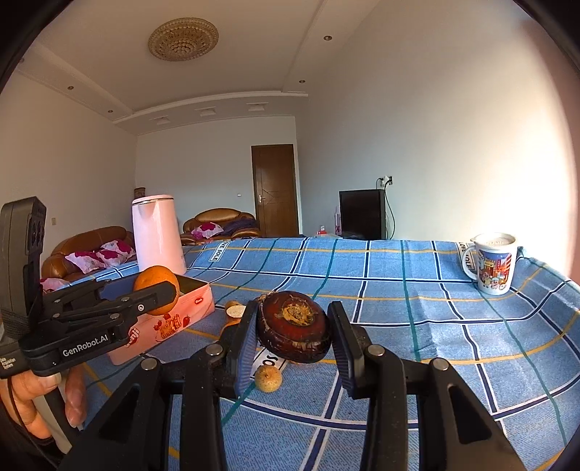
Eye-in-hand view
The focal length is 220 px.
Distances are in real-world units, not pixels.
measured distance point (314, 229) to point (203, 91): 3.13 m
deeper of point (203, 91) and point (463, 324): Point (203, 91)
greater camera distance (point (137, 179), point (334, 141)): Point (137, 179)
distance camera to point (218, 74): 2.37 m
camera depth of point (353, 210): 2.01 m
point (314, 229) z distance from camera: 3.93 m
